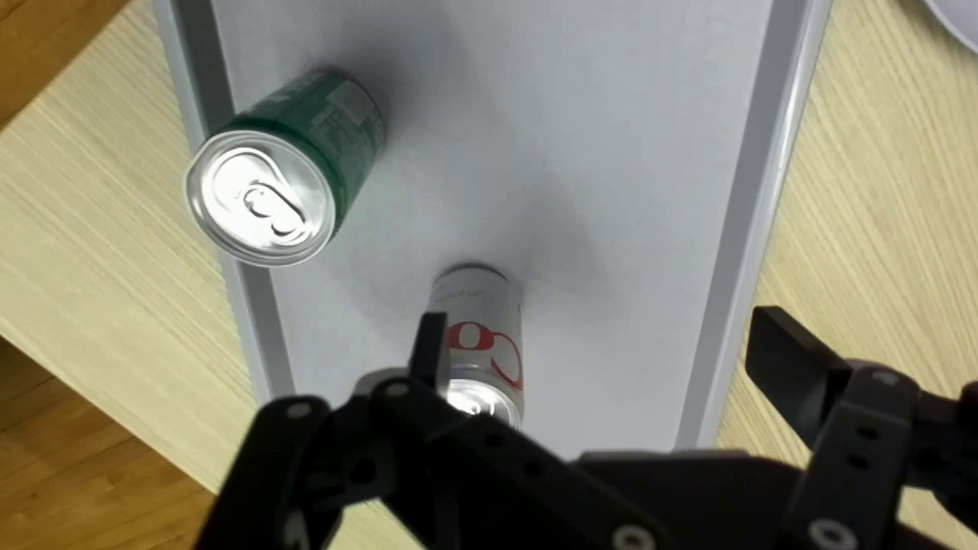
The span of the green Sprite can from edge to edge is 5 centimeters.
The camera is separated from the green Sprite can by 22 centimeters.
